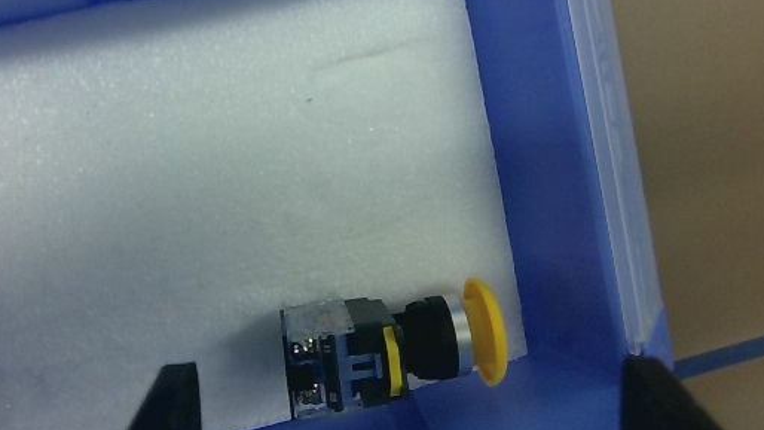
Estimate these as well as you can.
[request] Is the foam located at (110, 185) less than 32 centimetres away from the gripper tips or not? True or false?
[reply] true
